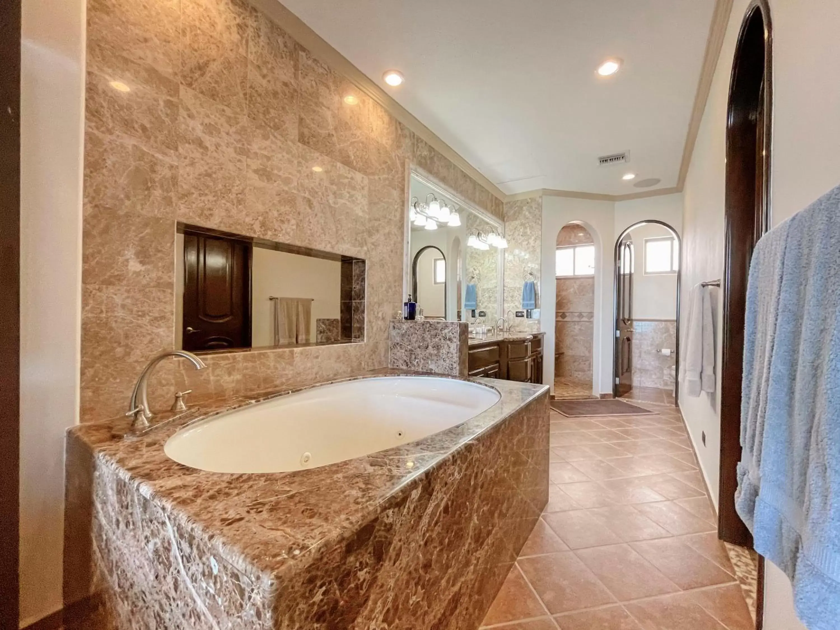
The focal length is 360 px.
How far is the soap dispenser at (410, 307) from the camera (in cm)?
276.6
